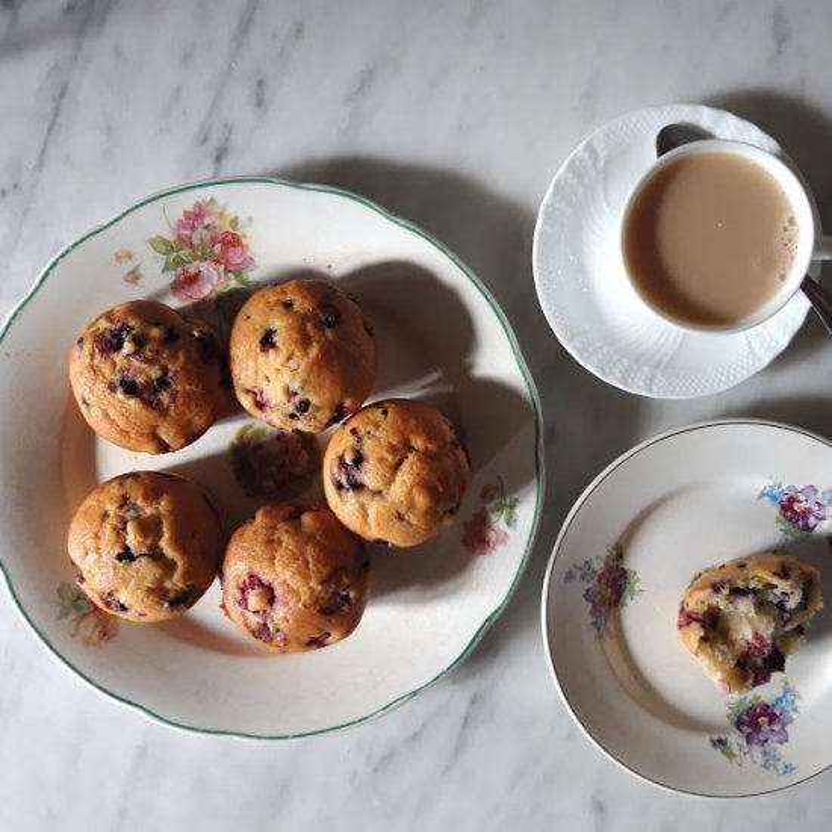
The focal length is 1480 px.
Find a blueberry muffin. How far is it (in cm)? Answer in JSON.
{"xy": [145, 545], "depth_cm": 67.2}
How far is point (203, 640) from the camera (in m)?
0.735
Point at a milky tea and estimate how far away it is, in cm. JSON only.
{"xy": [710, 239], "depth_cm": 67.0}
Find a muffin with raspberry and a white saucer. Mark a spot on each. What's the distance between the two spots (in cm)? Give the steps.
Muffin with raspberry: at (147, 377), depth ≈ 66.6 cm
White saucer: at (605, 286), depth ≈ 69.5 cm
Gap across the image ≈ 21.4 cm
Depth gap = 69.5 - 66.6 = 2.9 cm
Total distance = sqrt(gap across the image^2 + depth gap^2) = sqrt(21.4^2 + 2.9^2) = 21.6 cm
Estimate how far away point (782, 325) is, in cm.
68.9
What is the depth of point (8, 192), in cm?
72.9
